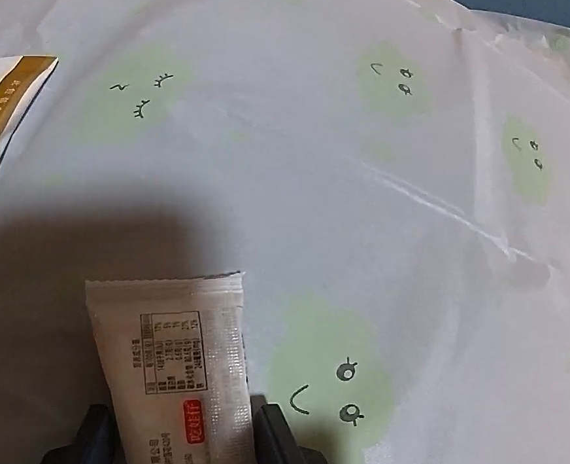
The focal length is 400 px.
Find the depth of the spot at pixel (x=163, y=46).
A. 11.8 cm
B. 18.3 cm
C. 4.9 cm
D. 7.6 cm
B. 18.3 cm

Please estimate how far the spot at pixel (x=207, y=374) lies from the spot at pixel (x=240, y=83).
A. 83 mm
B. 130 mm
B. 130 mm

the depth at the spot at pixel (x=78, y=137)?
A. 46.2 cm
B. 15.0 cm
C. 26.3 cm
B. 15.0 cm

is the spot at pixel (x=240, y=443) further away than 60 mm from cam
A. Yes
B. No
A. Yes

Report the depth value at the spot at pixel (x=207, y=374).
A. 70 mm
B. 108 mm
B. 108 mm

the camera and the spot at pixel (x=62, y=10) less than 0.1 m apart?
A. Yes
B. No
B. No

